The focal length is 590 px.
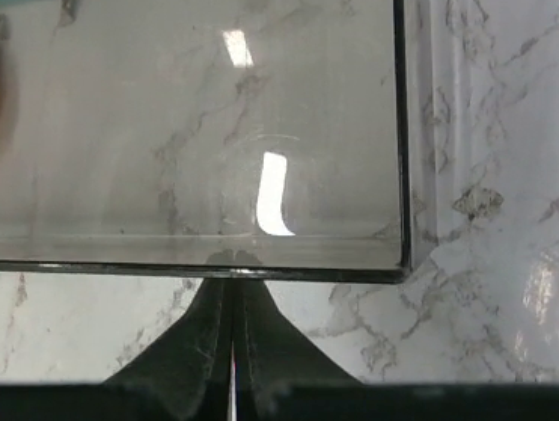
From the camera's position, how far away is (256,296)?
0.118m

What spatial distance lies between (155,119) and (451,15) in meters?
0.102

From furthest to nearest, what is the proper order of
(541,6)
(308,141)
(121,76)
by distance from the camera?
(121,76) → (308,141) → (541,6)

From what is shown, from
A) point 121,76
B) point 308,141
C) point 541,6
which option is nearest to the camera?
point 541,6

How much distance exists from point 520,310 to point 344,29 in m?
0.097

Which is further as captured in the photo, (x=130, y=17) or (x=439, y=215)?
(x=130, y=17)

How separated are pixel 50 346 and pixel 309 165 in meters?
0.124

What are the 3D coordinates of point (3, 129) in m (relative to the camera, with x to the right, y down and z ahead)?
(-0.110, -0.032, 0.228)

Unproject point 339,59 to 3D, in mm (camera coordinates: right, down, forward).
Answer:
(19, -47, 184)

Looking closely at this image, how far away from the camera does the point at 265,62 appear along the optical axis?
19.2 cm

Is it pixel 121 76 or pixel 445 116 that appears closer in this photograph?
pixel 445 116

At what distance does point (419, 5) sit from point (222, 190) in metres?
0.084

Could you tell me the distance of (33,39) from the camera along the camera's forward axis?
0.727ft

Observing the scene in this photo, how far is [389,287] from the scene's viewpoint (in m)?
0.181

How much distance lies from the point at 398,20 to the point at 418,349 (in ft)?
0.318

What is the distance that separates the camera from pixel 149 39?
20.5 cm

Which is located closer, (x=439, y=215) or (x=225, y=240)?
(x=439, y=215)

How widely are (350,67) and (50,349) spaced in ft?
0.501

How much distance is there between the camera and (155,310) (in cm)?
20.8

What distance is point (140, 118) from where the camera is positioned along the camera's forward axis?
0.680 feet

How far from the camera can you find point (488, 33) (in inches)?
6.70

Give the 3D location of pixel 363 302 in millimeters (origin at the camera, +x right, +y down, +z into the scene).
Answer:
(26, 28, 184)

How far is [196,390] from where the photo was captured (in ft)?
0.243
